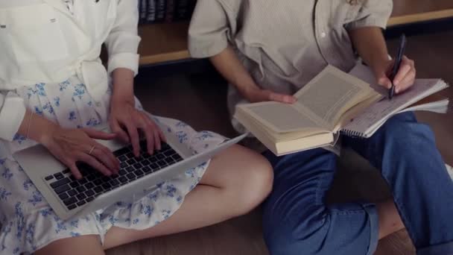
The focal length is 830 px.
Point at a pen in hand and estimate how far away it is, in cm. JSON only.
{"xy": [397, 64], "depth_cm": 156.7}
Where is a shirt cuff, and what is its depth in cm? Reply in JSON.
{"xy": [368, 23], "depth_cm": 175.4}
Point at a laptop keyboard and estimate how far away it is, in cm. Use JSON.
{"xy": [103, 183], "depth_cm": 146.9}
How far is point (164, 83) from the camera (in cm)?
224.6
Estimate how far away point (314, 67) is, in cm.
175.9
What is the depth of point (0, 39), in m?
1.470
